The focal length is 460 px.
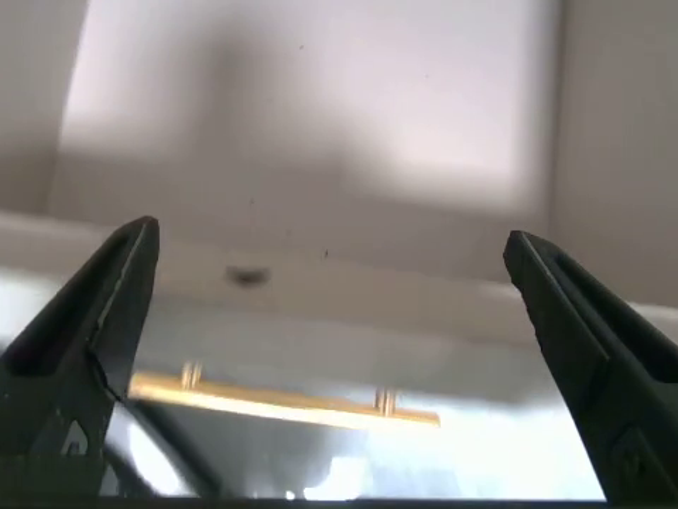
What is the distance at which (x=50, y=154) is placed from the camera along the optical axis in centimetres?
29.5

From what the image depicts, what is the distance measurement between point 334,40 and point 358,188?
0.113m

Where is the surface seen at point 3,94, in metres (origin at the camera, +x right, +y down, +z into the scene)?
(-0.186, -0.089, 0.241)

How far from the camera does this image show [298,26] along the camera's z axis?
0.338m

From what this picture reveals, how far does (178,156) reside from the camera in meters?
0.317

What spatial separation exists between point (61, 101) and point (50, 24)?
4.9 centimetres

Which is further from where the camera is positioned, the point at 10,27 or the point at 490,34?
the point at 490,34

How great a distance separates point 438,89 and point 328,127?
88 mm

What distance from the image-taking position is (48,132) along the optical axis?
11.40 inches

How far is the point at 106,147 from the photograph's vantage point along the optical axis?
30.9 cm

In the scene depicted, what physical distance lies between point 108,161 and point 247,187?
0.098 metres

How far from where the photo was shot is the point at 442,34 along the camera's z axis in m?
0.352

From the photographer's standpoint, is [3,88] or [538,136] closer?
[3,88]

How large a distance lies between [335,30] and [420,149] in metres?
0.108

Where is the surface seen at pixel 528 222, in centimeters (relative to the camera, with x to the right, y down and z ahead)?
(12.8, -2.2, 32.4)

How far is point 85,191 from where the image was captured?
0.301 metres

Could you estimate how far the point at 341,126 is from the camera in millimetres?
335

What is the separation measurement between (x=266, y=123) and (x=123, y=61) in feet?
0.359

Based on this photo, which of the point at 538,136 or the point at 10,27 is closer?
the point at 10,27

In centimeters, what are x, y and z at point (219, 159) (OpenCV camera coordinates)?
(-8.5, -6.8, 32.1)

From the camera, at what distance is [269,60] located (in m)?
0.332
